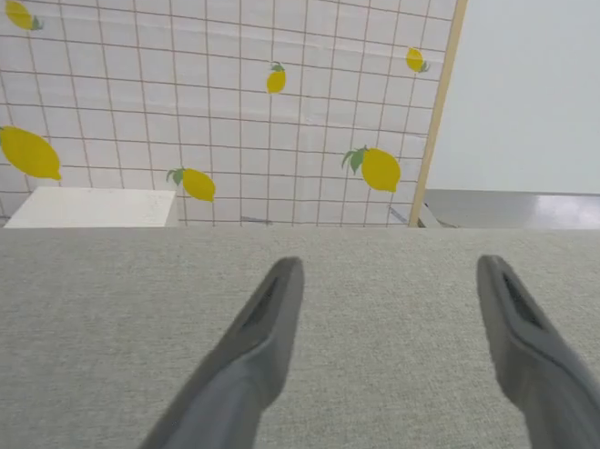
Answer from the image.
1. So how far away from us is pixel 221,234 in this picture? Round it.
Approximately 13 inches
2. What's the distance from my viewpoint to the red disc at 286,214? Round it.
I don't see the red disc anywhere in the frame.
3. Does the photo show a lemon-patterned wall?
Yep
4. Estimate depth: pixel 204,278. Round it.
Approximately 12 inches
